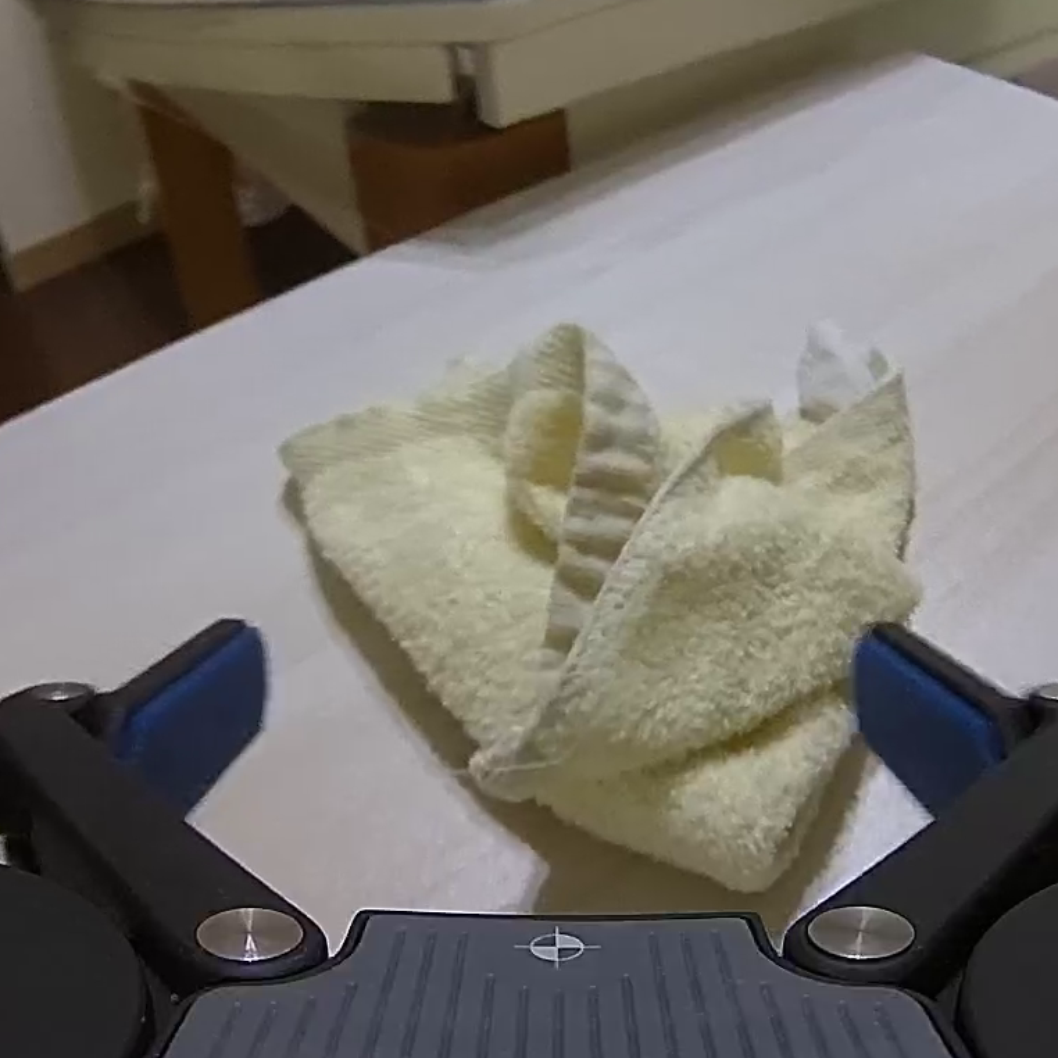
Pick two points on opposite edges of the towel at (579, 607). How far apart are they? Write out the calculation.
Real size: about 12.3 cm
Opposite edges: (367, 606), (910, 609)
Size in the image = sqrt((910 - 367)^2 + (609 - 606)^2) = 543 px
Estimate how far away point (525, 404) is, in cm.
23.6
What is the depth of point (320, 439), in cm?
28.0
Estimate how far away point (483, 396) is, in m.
0.273
